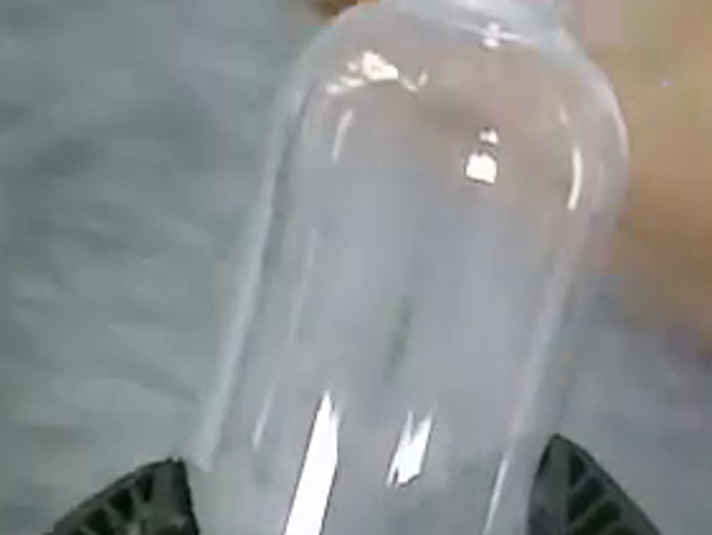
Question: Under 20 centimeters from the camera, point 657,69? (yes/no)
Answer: no

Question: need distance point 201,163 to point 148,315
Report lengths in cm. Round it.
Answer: 5 centimeters

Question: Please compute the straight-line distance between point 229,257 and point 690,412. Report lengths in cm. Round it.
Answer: 13 centimeters

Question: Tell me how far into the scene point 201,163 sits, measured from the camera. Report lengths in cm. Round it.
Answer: 33 centimeters

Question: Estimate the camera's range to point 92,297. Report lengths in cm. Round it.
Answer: 32 centimeters

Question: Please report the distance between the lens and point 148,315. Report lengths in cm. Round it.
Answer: 32 centimeters

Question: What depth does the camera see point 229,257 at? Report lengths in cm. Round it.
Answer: 32 centimeters

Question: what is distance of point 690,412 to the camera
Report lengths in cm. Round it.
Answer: 31 centimeters

